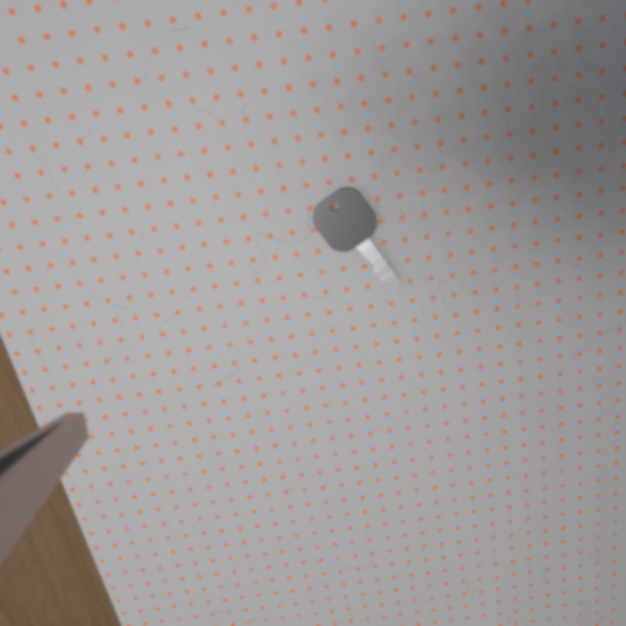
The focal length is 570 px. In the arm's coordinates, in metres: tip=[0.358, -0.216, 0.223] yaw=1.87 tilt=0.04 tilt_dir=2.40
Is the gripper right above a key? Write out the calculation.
Key: pixel (352, 229)
Where the gripper would land: (370, 213)
Gap right in the picture ≈ -0.008 m
Gap up in the picture ≈ -0.007 m
Picture right, in the arm's axes = (cos(yaw), sin(yaw)) = (cos(1.87), sin(1.87)) = (-0.295, 0.956)
Picture up, in the arm's axes = (-sin(yaw), cos(yaw)) = (-0.956, -0.295)
Move = gap right × picture right + gap up × picture up = -0.008 × (-0.295, 0.956) + (-0.007) × (-0.956, -0.295) = (0.009, -0.006) m
Target = tip + move = (0.358, -0.216) + (0.009, -0.006) = (0.367, -0.222) m
Length of the move = √(0.009² + (-0.006)²) = 0.011 m
Lined up (within 0.02 m)? 0.011 < 0.02, so yes
